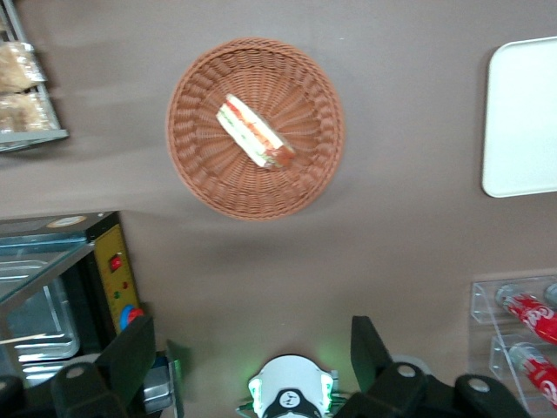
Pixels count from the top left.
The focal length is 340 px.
You're looking through the wrist camera. How would you move to aim straight at the sandwich? Use centimeters. Digits only. Count left and down as positive.
[2.4, -11.4]
What's the approach-axis offset to the sandwich from the fingertips? Use centimeters. Digits only.
37.1
